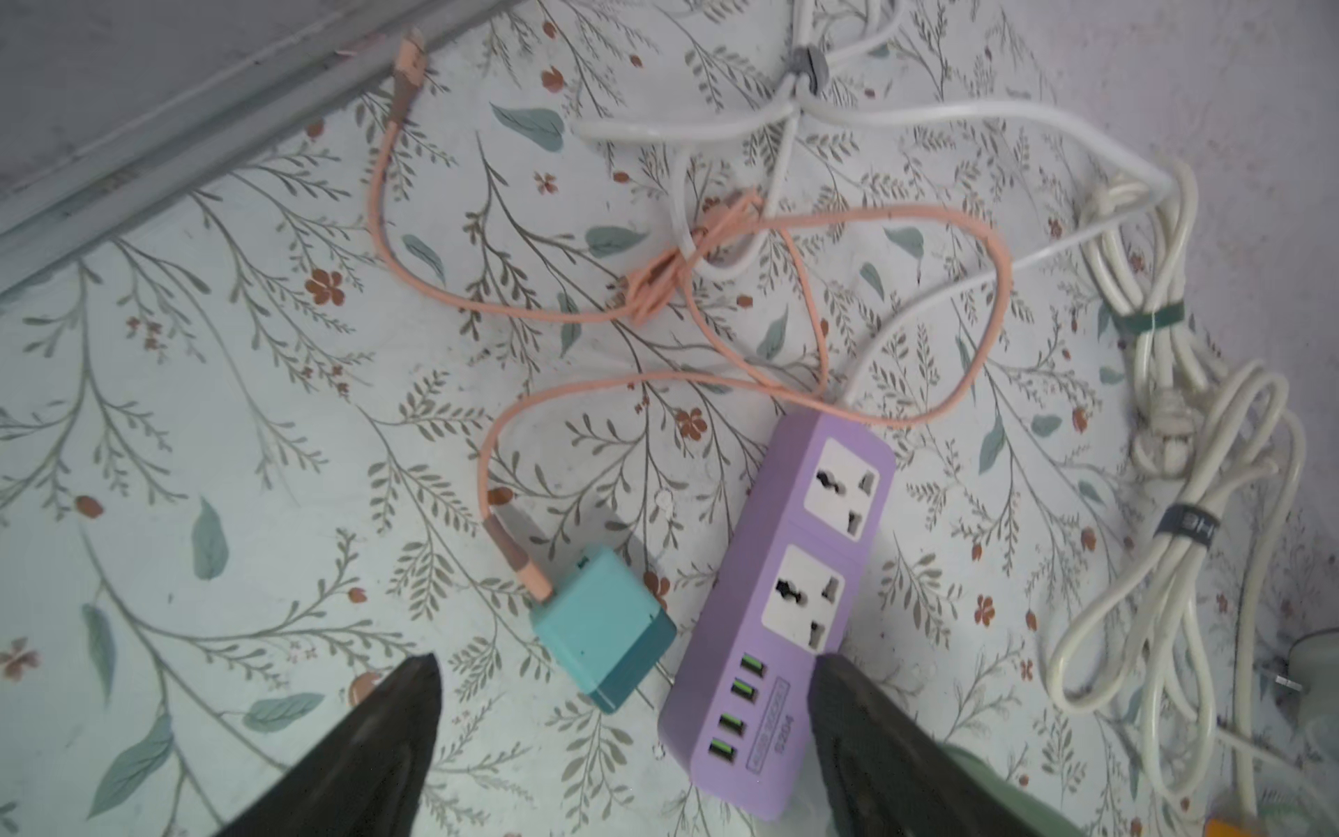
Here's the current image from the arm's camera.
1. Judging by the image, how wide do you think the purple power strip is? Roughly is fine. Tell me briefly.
Around 54 millimetres across.
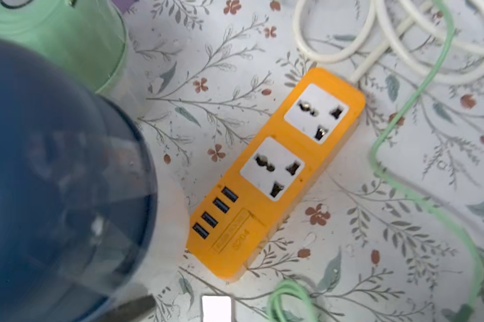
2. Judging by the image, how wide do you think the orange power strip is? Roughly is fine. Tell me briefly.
Around 51 millimetres across.
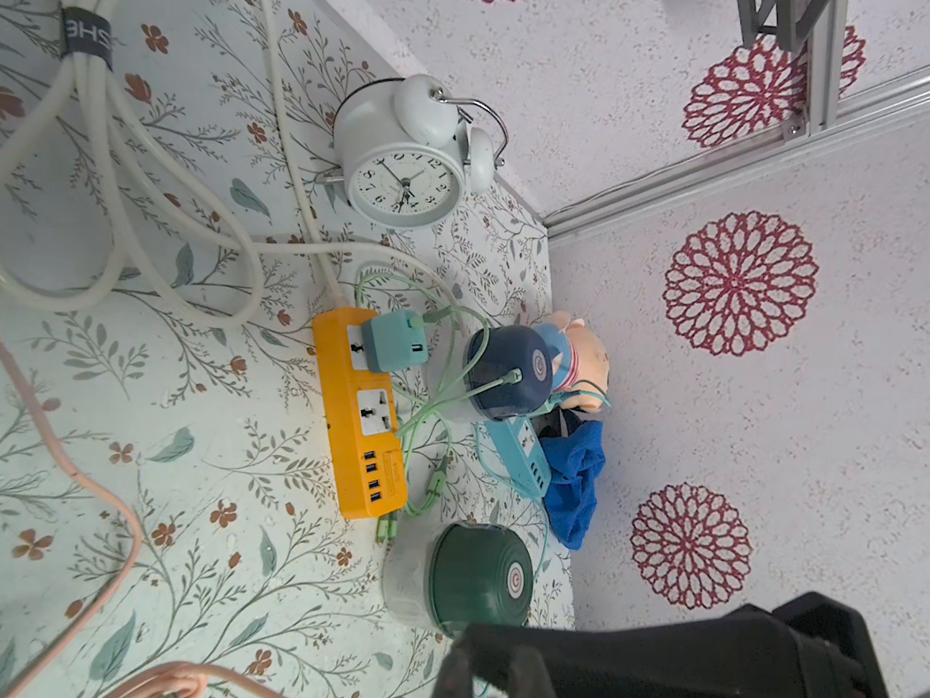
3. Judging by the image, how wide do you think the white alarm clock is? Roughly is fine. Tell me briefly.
Around 127 millimetres across.
